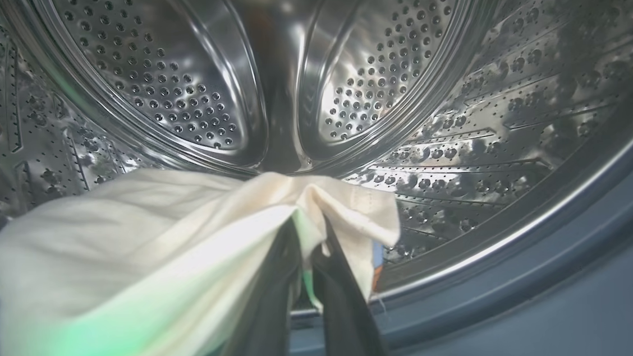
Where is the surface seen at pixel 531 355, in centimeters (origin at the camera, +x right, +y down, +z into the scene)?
(8.5, 7.0, 10.1)

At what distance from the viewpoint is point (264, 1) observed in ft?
0.95

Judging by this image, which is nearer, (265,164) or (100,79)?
(100,79)

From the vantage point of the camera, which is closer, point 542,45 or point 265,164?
point 542,45

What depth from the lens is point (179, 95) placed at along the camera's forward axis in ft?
1.14

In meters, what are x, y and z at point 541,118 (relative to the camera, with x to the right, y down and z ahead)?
(0.211, -0.056, 0.254)

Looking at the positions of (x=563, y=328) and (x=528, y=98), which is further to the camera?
(x=528, y=98)

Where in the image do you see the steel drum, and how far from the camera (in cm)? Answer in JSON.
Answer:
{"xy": [179, 88], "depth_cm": 34.0}

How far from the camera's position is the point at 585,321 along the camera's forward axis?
99 mm

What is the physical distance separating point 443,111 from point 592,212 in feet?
0.90

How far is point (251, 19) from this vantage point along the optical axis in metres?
0.30

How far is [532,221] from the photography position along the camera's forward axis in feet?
0.45

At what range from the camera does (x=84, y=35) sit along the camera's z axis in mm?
291

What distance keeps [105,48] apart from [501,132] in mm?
440

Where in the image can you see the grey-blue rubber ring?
(571,257)

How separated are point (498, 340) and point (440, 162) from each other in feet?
0.81

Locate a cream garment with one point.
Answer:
(123, 245)

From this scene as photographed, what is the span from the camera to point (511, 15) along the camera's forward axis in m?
0.30

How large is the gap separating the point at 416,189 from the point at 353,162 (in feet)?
0.36

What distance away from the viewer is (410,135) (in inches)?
15.36
